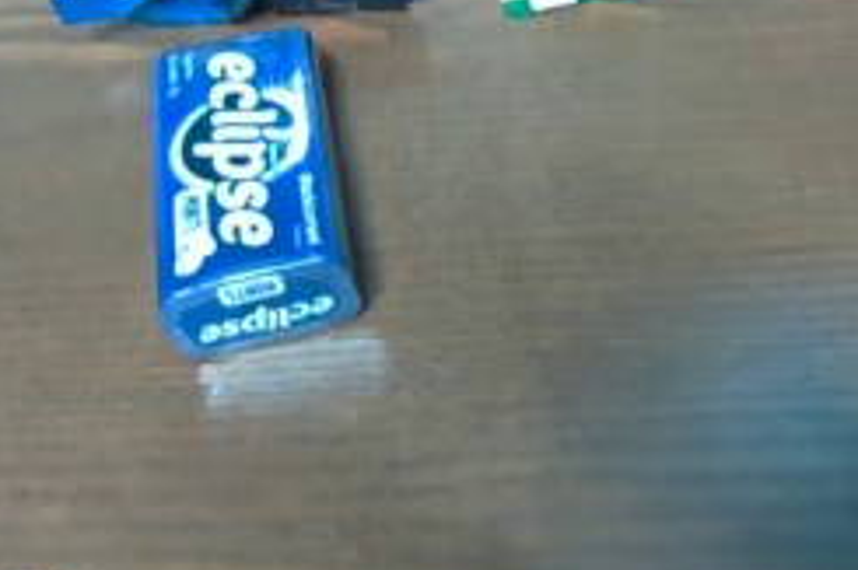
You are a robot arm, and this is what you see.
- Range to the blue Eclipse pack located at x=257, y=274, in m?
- Maybe 0.23 m.
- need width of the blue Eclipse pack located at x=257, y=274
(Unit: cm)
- Looks like 4 cm.
